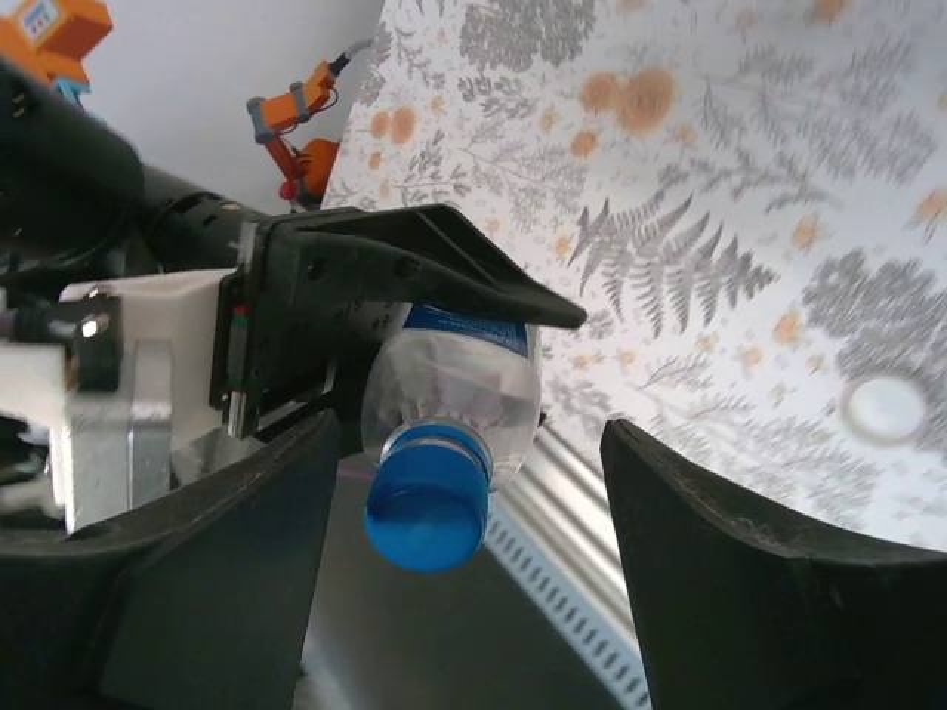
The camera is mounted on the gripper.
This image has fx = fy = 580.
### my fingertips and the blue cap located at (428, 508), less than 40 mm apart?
Yes.

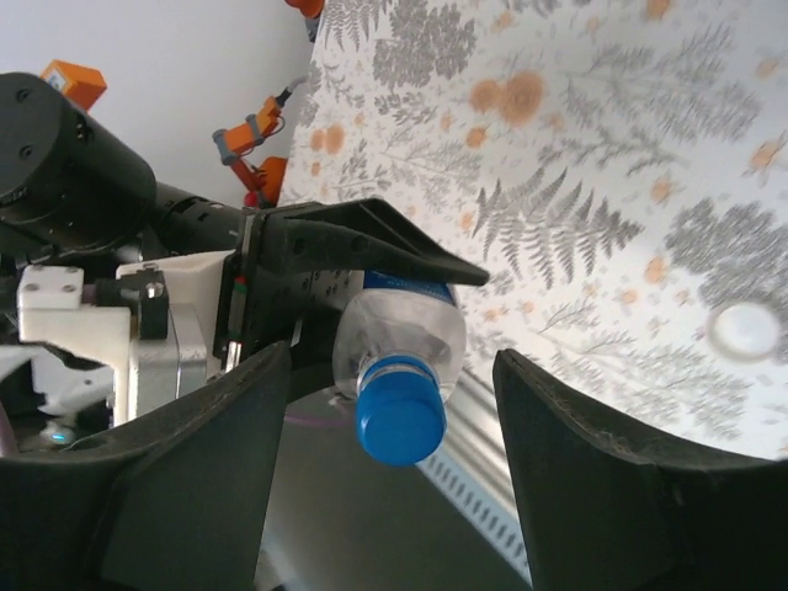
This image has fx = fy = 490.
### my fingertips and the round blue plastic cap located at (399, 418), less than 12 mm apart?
No.

